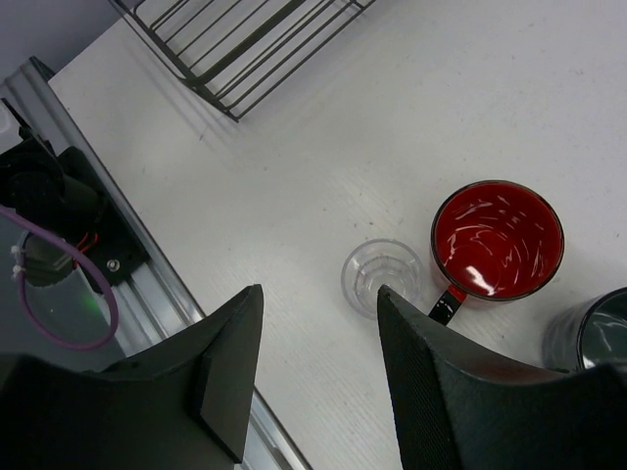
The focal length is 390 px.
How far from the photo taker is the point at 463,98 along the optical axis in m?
0.396

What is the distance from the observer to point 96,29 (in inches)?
22.66

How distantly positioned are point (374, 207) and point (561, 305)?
185 mm

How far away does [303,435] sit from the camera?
0.339m

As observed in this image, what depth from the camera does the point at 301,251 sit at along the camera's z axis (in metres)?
0.388

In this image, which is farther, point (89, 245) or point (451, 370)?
point (89, 245)

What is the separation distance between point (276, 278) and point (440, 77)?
27.3 cm

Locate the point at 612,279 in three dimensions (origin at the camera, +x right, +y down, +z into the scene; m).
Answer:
(0.245, 0.032, 0.319)

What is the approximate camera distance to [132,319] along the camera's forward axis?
15.89 inches

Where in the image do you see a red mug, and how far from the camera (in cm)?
(499, 240), 33.8 cm

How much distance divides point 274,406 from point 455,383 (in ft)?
1.019

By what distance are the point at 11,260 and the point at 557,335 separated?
0.588m

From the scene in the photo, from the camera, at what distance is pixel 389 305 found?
0.427 feet

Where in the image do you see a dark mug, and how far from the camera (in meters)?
(593,338), 0.305 meters

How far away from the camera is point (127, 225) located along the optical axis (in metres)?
0.433

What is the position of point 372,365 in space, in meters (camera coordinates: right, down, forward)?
(0.046, 0.111, 0.342)

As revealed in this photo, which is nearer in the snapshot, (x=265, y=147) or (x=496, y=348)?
(x=496, y=348)

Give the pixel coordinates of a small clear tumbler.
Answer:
(383,277)

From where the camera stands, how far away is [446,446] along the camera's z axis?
79 mm

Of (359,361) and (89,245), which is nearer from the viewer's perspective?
(359,361)
